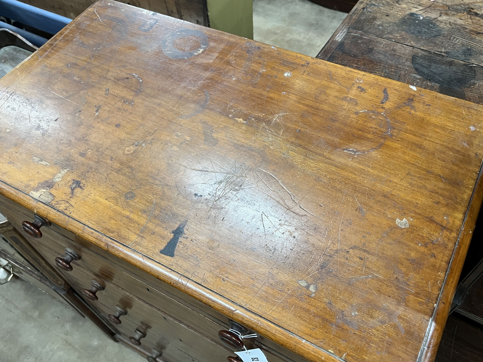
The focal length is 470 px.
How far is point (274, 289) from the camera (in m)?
0.697
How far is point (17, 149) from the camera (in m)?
0.846
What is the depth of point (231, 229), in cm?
75.1
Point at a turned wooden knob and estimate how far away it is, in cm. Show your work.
Position in the image: (35, 226)
Opposite edges: (23, 230), (48, 220)
Size in the image = √((48 − 23)² + (230 − 220)²) = 27 px
Actual size ≈ 5.0 cm
Distance from the camera = focal length × actual size / size in the image = 470 × 5.0 / 27 = 87.0 cm
